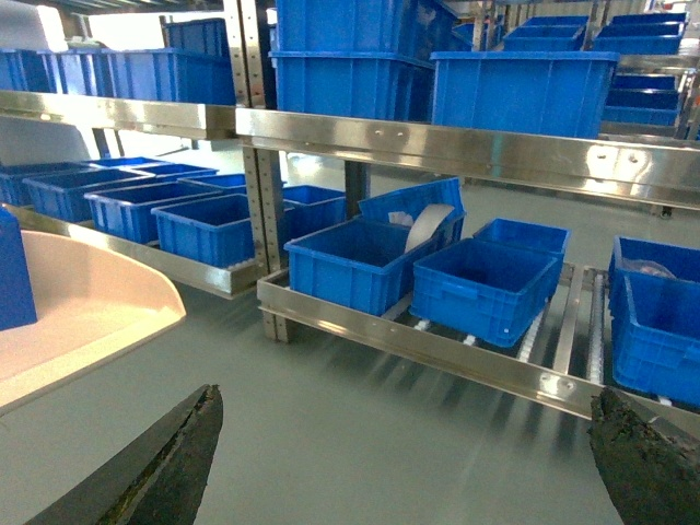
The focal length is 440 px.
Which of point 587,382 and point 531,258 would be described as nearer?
point 587,382

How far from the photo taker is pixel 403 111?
1086 millimetres

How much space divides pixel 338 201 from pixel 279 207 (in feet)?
2.087

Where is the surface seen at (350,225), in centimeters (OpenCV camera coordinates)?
(-3.1, -17.0, 164.0)

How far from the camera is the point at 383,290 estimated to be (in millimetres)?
1257

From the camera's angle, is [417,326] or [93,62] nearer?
[417,326]

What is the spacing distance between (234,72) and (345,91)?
0.438 m

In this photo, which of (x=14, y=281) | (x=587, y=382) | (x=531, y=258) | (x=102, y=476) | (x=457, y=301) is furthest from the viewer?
(x=531, y=258)

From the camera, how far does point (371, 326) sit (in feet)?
4.197

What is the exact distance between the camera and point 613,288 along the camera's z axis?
140.9cm

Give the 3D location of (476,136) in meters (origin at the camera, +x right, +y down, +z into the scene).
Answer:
(0.244, -0.280, 0.903)

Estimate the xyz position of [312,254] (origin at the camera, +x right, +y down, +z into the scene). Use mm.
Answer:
(-139, -50, 1303)

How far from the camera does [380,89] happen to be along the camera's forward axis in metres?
1.010

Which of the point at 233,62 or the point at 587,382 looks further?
the point at 233,62

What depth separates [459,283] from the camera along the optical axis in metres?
1.188

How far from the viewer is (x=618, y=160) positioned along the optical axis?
80.8 cm

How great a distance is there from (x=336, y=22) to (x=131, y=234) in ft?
4.311

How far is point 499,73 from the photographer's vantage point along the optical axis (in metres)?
0.869

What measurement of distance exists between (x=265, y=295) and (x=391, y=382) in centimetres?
55.3

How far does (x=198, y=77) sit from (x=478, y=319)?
1132 mm

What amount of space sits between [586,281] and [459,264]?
60.8 cm

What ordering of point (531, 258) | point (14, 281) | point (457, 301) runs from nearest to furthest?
point (14, 281), point (457, 301), point (531, 258)

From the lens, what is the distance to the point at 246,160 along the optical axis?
54.98 inches
